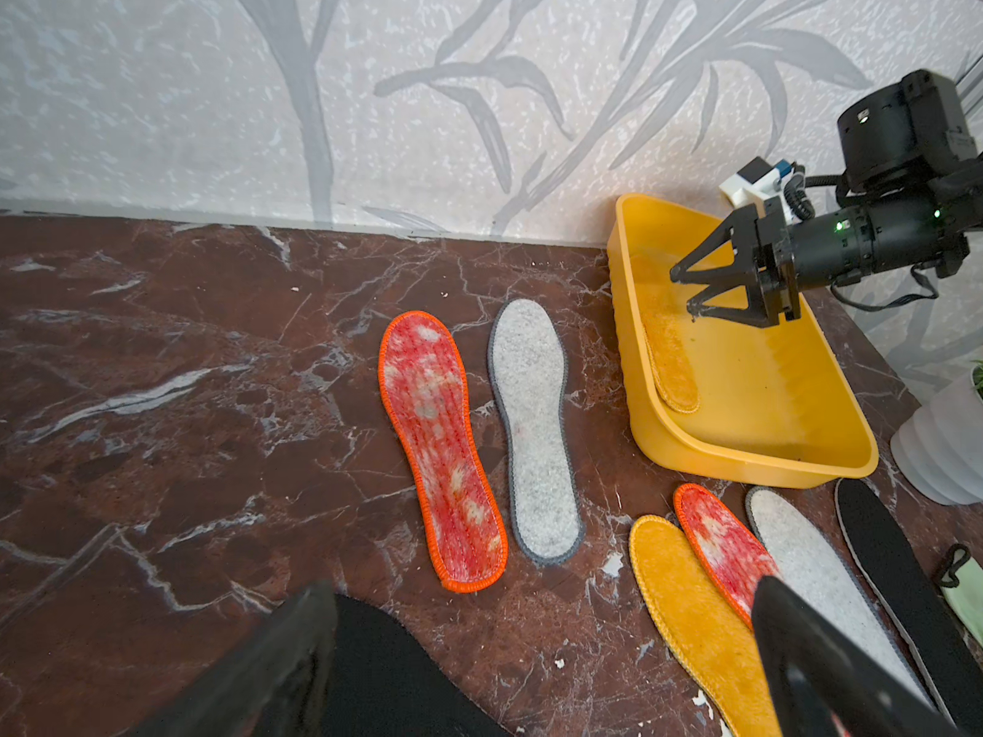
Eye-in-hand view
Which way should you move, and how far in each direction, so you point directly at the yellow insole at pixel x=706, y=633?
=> Right by 12.1 cm; down by 22.4 cm.
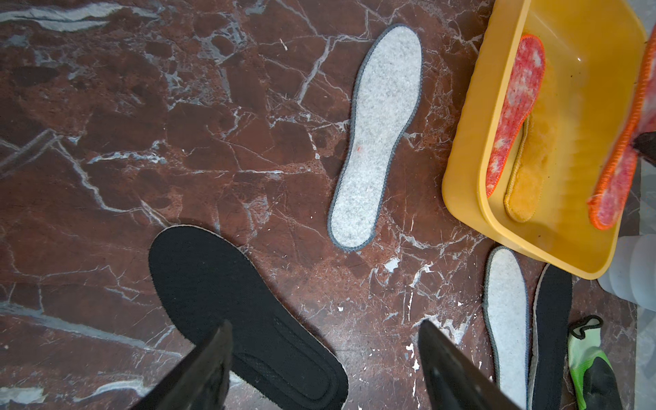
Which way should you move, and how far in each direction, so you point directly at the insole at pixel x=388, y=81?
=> Right by 7.2 cm; up by 8.6 cm.
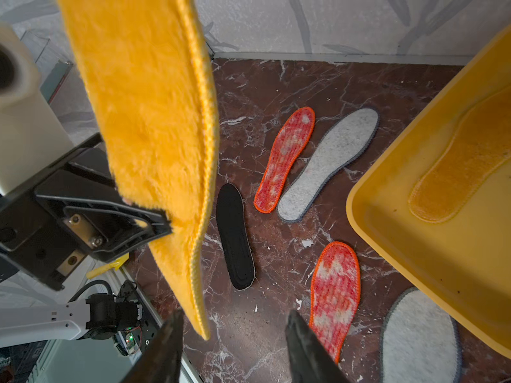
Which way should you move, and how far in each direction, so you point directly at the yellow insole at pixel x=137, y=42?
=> Left by 3.3 cm; up by 9.8 cm.
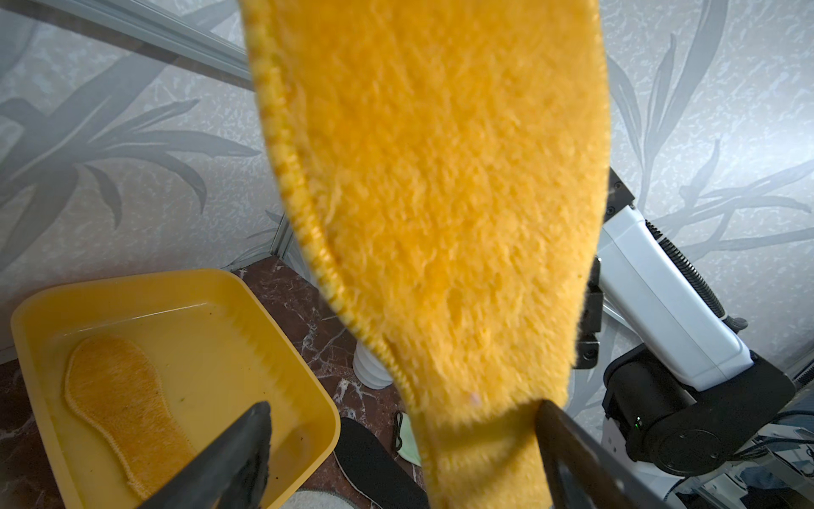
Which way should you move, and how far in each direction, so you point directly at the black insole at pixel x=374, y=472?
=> Left by 4.8 cm; down by 39.5 cm.
